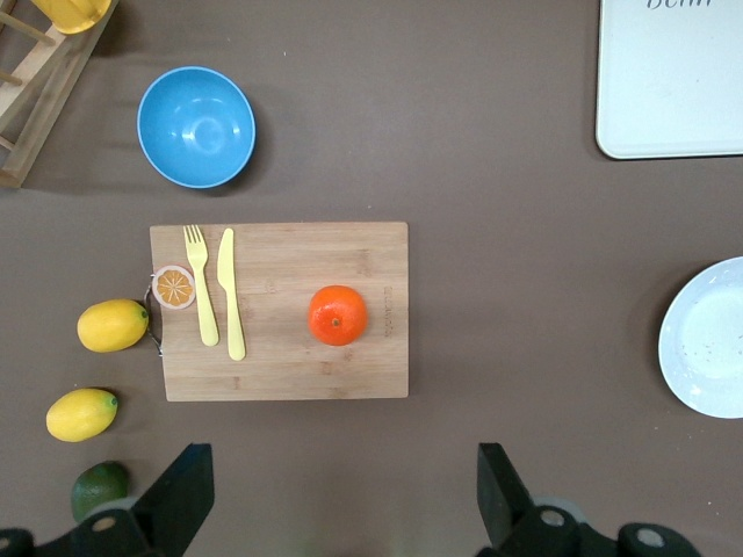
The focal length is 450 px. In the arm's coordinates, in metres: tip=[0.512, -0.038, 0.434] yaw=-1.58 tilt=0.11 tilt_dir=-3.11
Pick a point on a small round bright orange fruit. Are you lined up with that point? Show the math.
Small round bright orange fruit: at (337, 319)
Spot straight below the gripper: (365, 266)
Offset right in the image ≈ -0.034 m
Offset up in the image ≈ -0.053 m
Image right, in the arm's axes = (cos(yaw), sin(yaw)) = (cos(-1.58), sin(-1.58)) = (-0.009, -1.000)
Image up, in the arm's axes = (-sin(yaw), cos(yaw)) = (1.000, -0.009)
Move = offset right × image right + offset up × image up = -0.034 × (-0.009, -1.000) + (-0.053) × (1.000, -0.009) = (-0.053, 0.034) m
Goal = tip + move = (0.512, -0.038) + (-0.053, 0.034) = (0.459, -0.004) m
Distance to move = √((-0.053)² + 0.034²) = 0.063 m
Lined up (within 0.02 m)? 0.063 ≥ 0.02, so no
